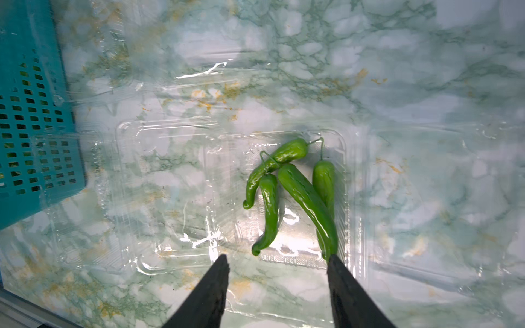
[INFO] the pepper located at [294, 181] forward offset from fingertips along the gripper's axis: 81 mm
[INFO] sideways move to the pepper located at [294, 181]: right: 21 mm
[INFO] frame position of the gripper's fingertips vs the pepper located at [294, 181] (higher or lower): lower
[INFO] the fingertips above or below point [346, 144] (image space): below
